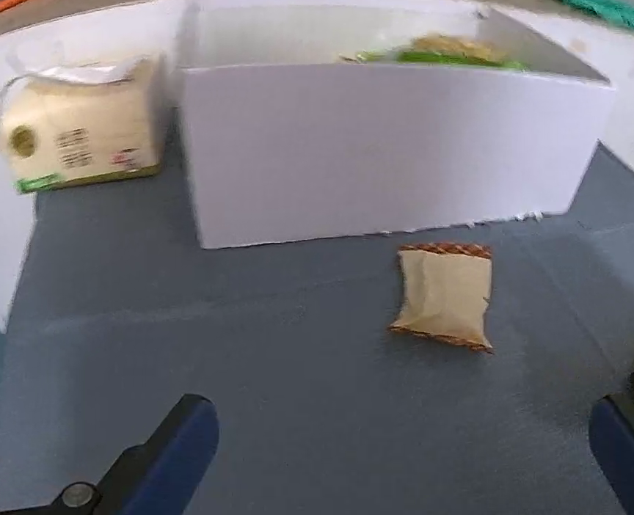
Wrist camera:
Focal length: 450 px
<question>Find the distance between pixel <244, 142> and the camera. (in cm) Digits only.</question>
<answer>23.4</answer>
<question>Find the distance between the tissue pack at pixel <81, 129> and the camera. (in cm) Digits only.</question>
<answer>29.8</answer>
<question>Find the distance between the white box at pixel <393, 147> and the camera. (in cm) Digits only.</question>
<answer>25.5</answer>
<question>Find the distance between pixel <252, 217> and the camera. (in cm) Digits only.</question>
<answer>27.1</answer>
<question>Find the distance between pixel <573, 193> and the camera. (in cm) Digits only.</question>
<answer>31.4</answer>
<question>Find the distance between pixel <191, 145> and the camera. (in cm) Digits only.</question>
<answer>22.8</answer>
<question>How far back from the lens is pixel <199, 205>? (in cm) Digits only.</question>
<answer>25.7</answer>
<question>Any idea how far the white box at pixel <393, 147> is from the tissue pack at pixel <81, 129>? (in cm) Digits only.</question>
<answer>23.0</answer>
